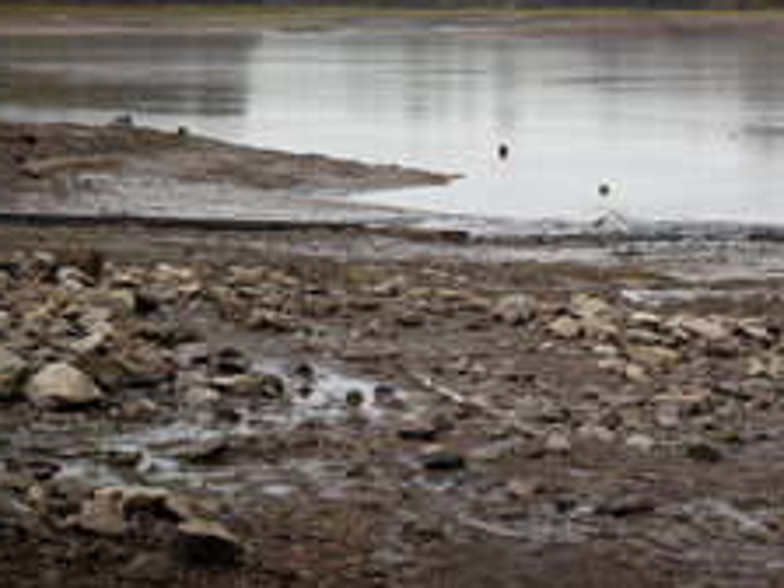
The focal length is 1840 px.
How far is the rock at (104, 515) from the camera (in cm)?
841.4
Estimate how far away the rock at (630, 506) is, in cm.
987.5
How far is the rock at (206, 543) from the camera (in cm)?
826.6
